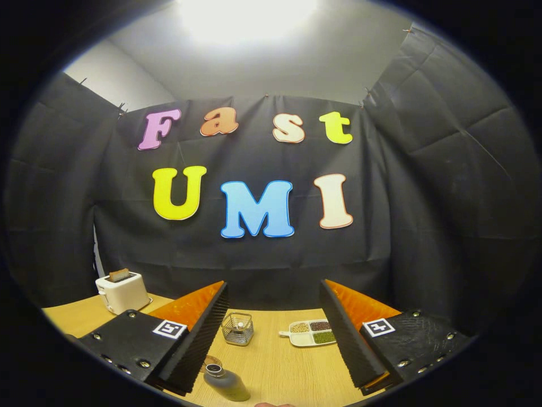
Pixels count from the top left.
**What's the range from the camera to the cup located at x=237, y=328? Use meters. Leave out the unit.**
0.390

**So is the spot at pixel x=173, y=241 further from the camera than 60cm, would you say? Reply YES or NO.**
YES.

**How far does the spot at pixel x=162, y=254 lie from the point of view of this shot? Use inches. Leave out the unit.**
30.9

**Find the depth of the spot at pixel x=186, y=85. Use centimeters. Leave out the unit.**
126.5

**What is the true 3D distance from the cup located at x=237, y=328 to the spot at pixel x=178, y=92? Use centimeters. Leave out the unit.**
196.3

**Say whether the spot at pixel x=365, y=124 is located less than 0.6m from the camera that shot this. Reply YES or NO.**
NO.

